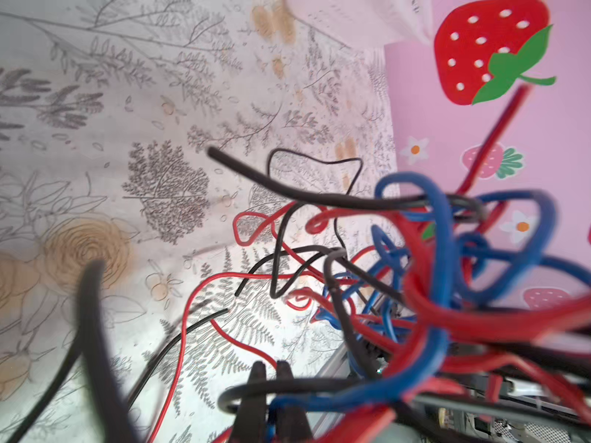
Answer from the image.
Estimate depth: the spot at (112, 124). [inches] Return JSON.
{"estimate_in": 5.3}

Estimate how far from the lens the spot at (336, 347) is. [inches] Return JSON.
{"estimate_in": 12.6}

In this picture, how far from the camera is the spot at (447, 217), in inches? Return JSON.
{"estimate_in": 2.9}

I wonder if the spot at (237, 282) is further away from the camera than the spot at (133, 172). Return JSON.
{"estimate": true}

